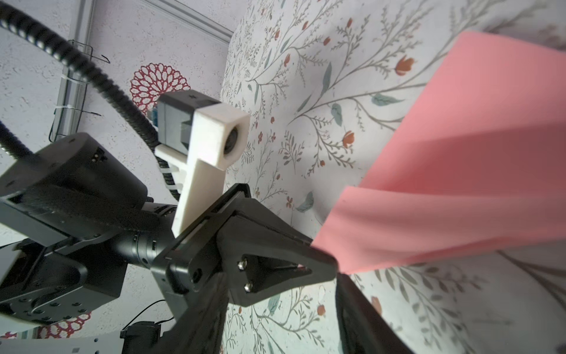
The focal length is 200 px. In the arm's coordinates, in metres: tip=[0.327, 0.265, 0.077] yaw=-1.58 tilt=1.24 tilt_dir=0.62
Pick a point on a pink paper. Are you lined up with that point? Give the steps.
Pink paper: at (460, 189)
Where the gripper would land if it went straight down: (363, 279)
Gap right in the image ≈ 0.061 m
Gap up in the image ≈ 0.037 m
Image right, in the arm's axes = (cos(yaw), sin(yaw)) = (cos(-1.58), sin(-1.58)) = (-0.009, -1.000)
Image up, in the arm's axes = (-sin(yaw), cos(yaw)) = (1.000, -0.009)
Move = gap right × image right + gap up × image up = 0.061 × (-0.009, -1.000) + 0.037 × (1.000, -0.009) = (0.036, -0.061) m
New position = tip + move = (0.327, 0.265) + (0.036, -0.061) = (0.363, 0.204) m
Distance to move = √(0.036² + (-0.061)²) = 0.071 m
Lined up (within 0.02 m)? 0.071 ≥ 0.02, so no
